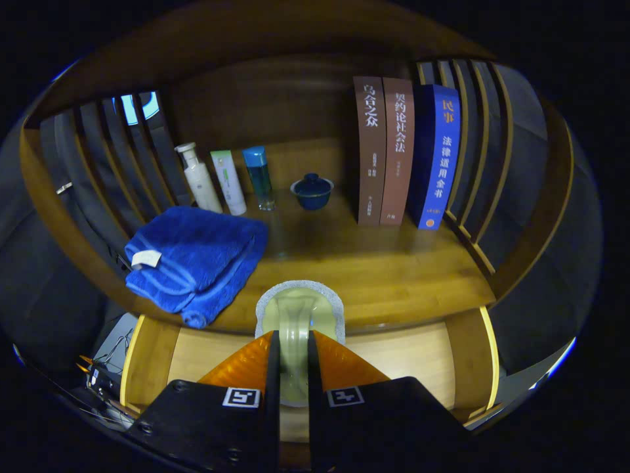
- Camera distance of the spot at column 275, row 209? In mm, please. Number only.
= 398
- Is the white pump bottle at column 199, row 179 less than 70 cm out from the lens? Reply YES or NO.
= YES
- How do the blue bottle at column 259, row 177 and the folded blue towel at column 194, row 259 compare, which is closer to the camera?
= folded blue towel
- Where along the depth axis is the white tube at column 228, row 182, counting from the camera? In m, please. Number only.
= 0.348
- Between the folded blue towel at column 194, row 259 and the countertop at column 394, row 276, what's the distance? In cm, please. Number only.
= 24.4
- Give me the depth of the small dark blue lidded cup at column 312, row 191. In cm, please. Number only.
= 34.8
